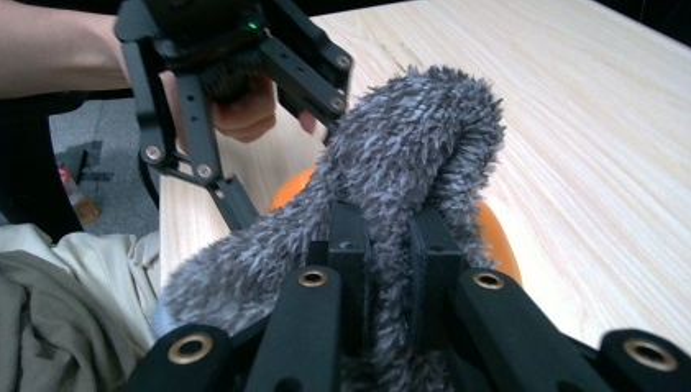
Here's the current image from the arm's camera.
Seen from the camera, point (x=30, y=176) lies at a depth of 37.1 cm.
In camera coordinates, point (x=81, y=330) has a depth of 28.0 cm.
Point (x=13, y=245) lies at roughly 32.3 cm from the camera.
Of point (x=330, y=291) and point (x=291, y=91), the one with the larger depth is point (x=291, y=91).
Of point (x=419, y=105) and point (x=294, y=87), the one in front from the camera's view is point (x=419, y=105).
